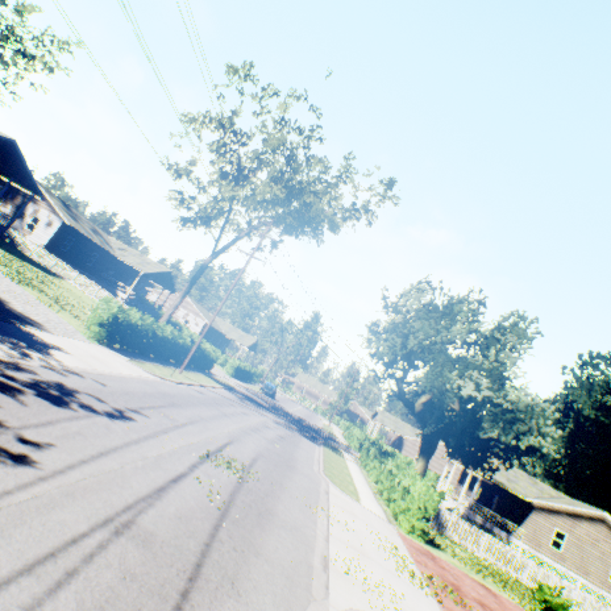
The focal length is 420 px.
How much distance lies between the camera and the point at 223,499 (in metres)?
10.2

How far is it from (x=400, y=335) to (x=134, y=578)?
21.6 meters

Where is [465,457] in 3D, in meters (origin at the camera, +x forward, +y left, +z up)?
(28.97, -10.55, -9.88)

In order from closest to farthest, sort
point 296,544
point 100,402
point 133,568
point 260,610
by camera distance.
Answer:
point 133,568, point 260,610, point 296,544, point 100,402

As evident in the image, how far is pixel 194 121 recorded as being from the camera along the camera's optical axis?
2919cm

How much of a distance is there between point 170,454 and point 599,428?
57302mm

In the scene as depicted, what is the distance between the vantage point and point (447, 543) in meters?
22.2

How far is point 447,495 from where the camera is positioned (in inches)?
1750

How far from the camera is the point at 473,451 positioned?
87.8ft

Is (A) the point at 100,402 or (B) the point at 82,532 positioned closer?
(B) the point at 82,532

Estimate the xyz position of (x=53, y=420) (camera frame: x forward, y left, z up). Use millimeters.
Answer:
(8906, 5205, -2335)

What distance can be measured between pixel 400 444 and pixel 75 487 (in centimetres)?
7208

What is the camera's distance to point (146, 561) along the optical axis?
6.18 m

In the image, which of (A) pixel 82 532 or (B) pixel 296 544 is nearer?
(A) pixel 82 532

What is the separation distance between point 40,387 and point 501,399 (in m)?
22.6

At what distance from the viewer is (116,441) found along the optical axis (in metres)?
9.80

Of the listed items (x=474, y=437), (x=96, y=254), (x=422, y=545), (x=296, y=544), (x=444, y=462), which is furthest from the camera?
(x=444, y=462)

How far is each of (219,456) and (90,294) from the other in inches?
1089

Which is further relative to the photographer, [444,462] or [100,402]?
[444,462]

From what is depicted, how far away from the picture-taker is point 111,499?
23.7 ft

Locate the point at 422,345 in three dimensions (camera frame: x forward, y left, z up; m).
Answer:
(25.49, -6.94, -2.28)

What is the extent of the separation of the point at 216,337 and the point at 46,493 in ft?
229

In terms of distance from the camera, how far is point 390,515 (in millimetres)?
21175
